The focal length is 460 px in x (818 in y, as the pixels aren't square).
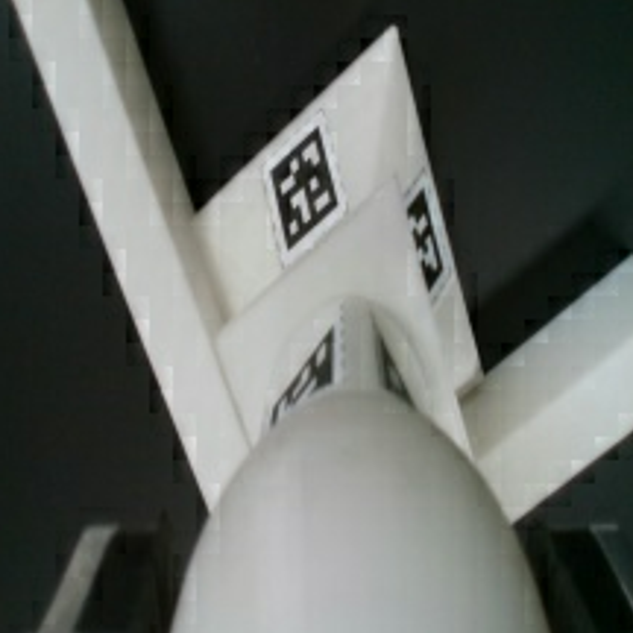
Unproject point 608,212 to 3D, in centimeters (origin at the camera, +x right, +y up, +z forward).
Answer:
(11.5, 2.3, 18.3)

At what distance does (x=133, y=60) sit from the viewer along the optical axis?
16.5 centimetres

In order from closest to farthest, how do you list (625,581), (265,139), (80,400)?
1. (625,581)
2. (265,139)
3. (80,400)

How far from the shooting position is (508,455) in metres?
0.17

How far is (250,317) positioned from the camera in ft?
0.41

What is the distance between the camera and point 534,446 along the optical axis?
16.8 cm

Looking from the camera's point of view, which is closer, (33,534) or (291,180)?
(291,180)

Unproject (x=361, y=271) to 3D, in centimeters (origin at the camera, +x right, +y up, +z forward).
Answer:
(1.2, 0.7, 12.2)

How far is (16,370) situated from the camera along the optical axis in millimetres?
196

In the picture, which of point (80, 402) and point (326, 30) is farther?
point (80, 402)

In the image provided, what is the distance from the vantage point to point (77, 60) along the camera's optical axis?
144mm

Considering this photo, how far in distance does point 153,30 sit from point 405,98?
0.09m

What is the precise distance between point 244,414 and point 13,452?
0.14m

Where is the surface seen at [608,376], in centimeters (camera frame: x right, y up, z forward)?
(10.2, -1.2, 16.3)

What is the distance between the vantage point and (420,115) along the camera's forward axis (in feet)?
0.58

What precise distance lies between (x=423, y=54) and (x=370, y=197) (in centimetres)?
7.0

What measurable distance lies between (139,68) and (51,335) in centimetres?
7.6

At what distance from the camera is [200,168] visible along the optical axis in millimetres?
181

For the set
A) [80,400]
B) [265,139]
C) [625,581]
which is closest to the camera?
[625,581]

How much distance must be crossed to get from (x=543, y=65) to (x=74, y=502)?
0.22 meters

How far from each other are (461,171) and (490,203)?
0.01 m

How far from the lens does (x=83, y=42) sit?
143 mm
